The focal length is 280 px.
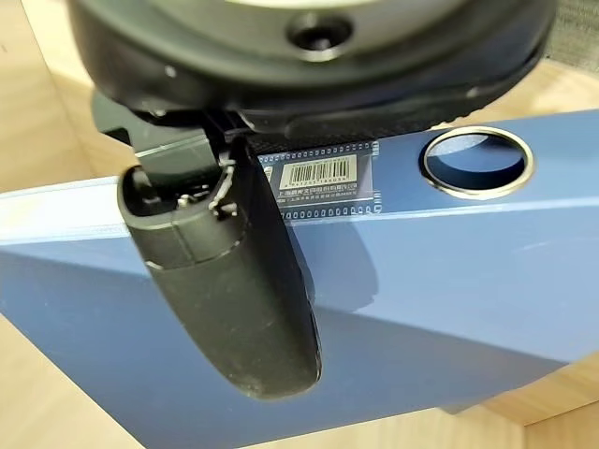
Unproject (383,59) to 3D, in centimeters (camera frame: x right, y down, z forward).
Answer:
(1.2, -2.5, 4.1)

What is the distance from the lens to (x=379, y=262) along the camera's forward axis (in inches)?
3.70

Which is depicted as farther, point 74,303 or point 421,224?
point 74,303

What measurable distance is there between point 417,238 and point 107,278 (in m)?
0.11

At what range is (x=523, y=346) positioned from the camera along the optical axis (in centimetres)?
12.0

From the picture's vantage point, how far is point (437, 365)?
0.13 m

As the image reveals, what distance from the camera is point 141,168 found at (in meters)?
0.06

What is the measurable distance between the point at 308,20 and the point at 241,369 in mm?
79

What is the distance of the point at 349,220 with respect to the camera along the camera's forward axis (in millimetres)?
85

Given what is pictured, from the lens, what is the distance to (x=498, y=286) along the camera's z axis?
0.318ft

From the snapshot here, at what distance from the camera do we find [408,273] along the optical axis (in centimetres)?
9.6

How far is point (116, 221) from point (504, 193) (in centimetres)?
11.9

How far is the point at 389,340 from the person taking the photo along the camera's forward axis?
121 millimetres

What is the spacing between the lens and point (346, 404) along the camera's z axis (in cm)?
16.6

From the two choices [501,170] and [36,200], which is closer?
[501,170]

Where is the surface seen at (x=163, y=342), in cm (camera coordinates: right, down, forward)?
(-6.4, 5.1, 13.4)

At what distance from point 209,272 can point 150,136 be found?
0.03 meters

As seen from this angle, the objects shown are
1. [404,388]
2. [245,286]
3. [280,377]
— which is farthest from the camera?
[404,388]

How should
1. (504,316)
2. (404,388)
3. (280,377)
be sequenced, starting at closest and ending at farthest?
(280,377) < (504,316) < (404,388)

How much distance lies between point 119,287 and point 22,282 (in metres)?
0.04

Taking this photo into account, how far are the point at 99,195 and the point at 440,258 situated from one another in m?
0.12

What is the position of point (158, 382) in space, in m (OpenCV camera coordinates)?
(-0.080, 0.084, 0.162)
